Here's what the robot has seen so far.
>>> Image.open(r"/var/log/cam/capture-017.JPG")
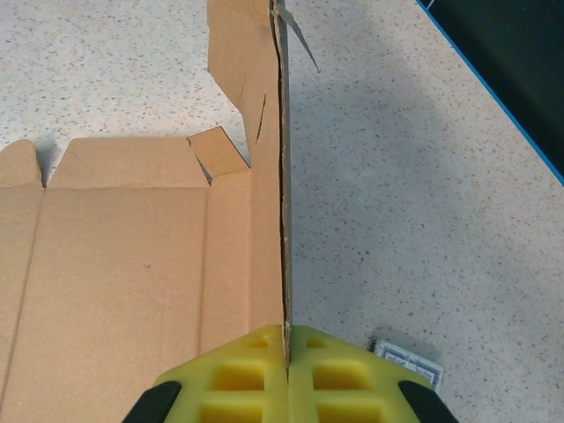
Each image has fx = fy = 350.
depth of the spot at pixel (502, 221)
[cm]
Roughly 37.6 cm.

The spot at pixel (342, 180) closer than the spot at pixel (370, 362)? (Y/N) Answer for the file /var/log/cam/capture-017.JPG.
N

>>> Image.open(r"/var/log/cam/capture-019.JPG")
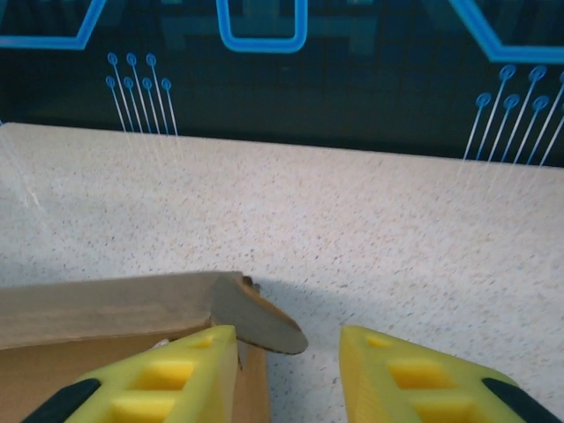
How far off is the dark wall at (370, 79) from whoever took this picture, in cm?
The camera is 51.2 cm from the dark wall at (370, 79).

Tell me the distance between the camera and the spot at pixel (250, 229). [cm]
The spot at pixel (250, 229) sits about 41.4 cm away.

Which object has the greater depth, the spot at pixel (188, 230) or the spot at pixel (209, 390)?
The spot at pixel (188, 230) is the farther one.

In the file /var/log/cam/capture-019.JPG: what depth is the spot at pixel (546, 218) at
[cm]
Looks like 41.3 cm.

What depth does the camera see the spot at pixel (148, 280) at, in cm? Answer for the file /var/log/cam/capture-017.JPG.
Approximately 30.4 cm.

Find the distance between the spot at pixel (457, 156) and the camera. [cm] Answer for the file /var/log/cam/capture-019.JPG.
Around 55.0 cm.

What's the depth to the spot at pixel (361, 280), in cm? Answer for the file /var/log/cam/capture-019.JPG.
34.7 cm, roughly.

